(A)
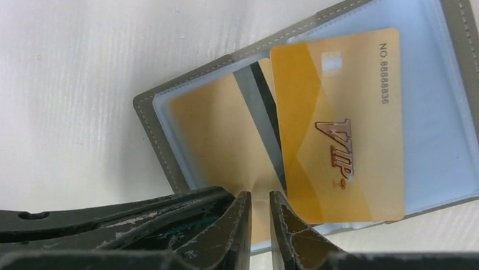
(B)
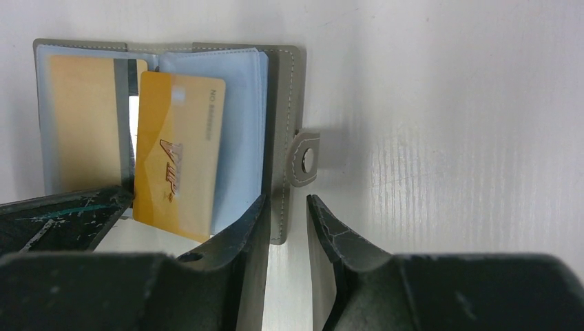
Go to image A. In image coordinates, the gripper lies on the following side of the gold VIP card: left.
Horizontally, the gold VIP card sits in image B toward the left.
